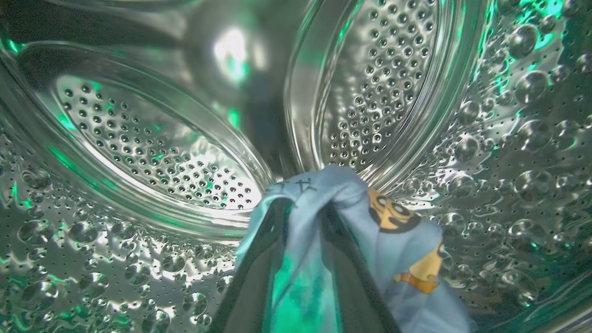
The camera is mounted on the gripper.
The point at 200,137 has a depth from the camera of 28.3 cm.
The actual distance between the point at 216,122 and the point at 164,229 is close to 16.6 cm.
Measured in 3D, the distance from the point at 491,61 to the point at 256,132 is 25.0 cm.
